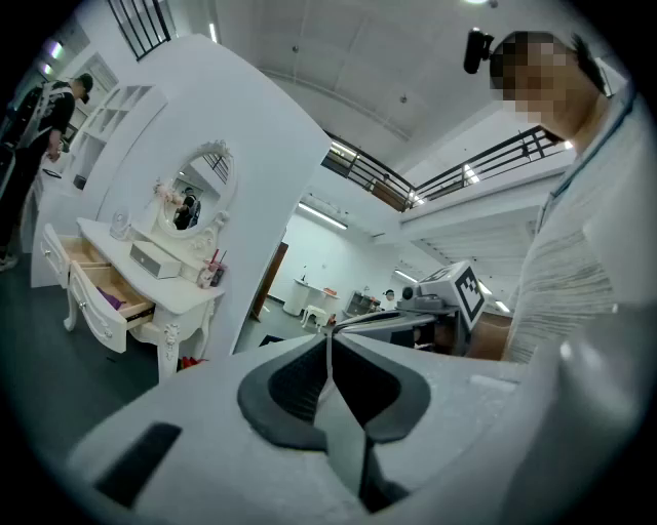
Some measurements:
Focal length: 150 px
What distance is the surface at (203, 341) from the camera at? A rough figure will do. ~72 cm
Between the surface at (310, 282) and the surface at (241, 311), which is nearer the lens? the surface at (241, 311)
Which is farther away in this picture, the surface at (445, 328) or the surface at (396, 270)? the surface at (396, 270)
How far apart are the surface at (310, 282) and the surface at (445, 328) in real space, point to point? A rough figure will do. ~366 cm
How far does the camera sit from the surface at (350, 155)? A rough figure will do. ~289 cm
From the camera, how far is the surface at (372, 202)? A rough figure will do. ~283 cm
